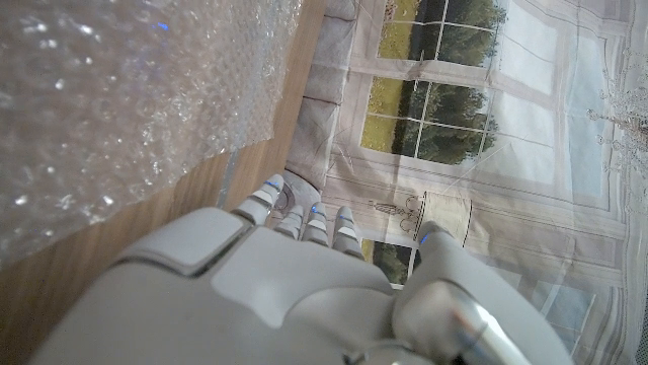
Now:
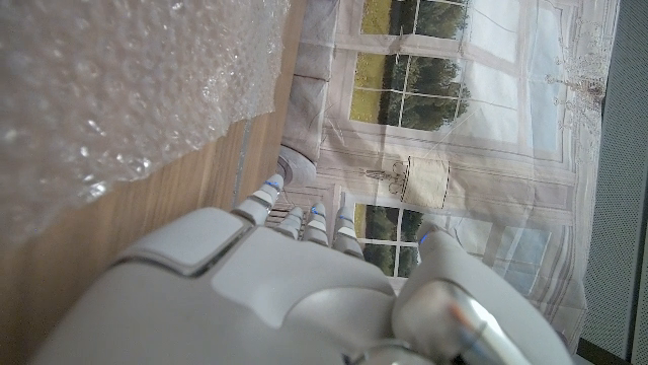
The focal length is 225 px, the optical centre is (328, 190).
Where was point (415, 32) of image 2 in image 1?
[437, 58]
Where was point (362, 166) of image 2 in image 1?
[372, 198]
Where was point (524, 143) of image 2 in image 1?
[562, 185]
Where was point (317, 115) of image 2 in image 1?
[325, 140]
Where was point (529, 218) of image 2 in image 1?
[567, 274]
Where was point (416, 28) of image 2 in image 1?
[438, 54]
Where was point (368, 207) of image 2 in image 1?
[376, 244]
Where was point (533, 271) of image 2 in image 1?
[571, 338]
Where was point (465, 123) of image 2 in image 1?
[491, 158]
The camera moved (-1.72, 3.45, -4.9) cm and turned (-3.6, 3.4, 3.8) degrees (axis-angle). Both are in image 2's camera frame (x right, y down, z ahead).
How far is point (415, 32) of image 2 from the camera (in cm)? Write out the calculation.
Same point in image 1: (437, 58)
Lens distortion: small, but non-square pixels can throw off triangulation
Estimated depth: about 52.6 cm
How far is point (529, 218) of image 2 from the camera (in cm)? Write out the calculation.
Same point in image 1: (567, 274)
Lens distortion: small, but non-square pixels can throw off triangulation
Estimated depth: about 56.5 cm
